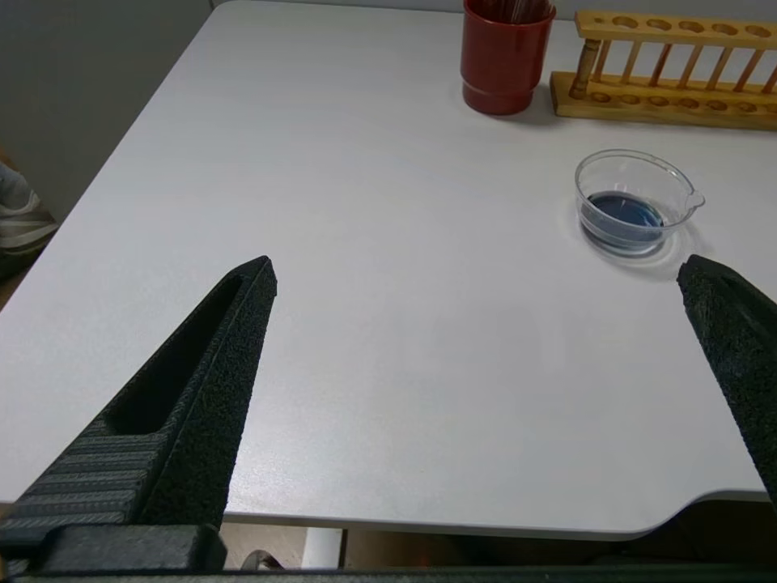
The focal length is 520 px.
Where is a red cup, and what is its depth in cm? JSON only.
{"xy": [504, 47], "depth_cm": 45.3}
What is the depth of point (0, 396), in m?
0.30
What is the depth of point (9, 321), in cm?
32.9
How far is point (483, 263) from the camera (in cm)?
37.8
